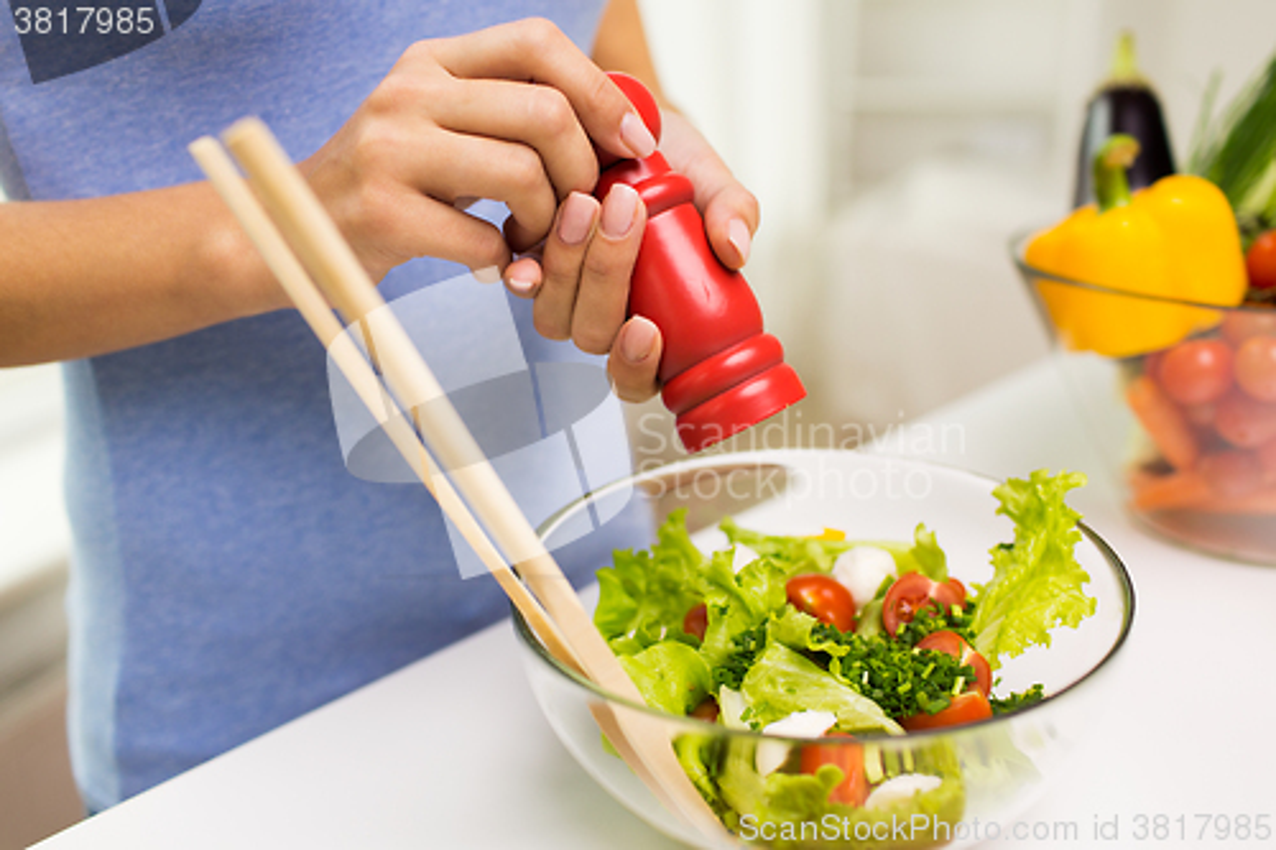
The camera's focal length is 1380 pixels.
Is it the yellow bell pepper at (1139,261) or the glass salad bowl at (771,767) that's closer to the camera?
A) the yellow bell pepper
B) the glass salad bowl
B) the glass salad bowl
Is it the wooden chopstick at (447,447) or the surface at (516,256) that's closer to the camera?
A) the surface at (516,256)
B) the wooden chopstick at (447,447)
B) the wooden chopstick at (447,447)
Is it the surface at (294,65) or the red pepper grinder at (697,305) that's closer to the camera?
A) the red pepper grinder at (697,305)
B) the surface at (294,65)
A) the red pepper grinder at (697,305)
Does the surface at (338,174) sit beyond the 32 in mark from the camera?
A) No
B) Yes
A) No
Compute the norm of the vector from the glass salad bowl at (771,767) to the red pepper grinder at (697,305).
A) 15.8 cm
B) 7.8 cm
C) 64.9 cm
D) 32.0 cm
A) 15.8 cm
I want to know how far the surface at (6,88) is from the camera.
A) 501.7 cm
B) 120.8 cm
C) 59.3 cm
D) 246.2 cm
C) 59.3 cm
